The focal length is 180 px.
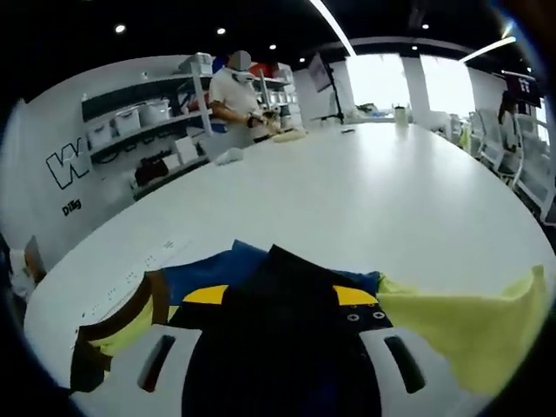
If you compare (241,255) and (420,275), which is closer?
(420,275)

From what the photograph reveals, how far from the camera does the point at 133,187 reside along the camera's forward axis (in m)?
1.357

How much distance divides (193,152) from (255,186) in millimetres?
1992

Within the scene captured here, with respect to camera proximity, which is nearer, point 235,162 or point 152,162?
point 235,162

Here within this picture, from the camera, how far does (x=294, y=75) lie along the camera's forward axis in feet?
14.642

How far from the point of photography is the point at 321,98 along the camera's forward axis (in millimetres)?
4451

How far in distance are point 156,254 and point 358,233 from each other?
0.909 ft

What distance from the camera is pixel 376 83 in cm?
390.6

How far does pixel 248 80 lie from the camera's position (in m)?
1.189

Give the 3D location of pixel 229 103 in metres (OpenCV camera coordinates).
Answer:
(-0.395, -0.790, 1.193)

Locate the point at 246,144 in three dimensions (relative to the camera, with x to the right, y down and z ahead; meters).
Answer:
(-0.257, -0.458, 1.251)

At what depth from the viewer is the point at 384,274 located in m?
0.129

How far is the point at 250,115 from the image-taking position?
1206mm

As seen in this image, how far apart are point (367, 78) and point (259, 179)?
5703 mm

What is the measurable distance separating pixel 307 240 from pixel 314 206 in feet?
0.245

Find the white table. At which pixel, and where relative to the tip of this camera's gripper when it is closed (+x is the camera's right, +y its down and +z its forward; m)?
(365, 187), offset (0.139, -0.085, 0.155)

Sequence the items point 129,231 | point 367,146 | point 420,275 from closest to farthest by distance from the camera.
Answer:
point 420,275, point 129,231, point 367,146

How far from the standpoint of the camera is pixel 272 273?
147 mm
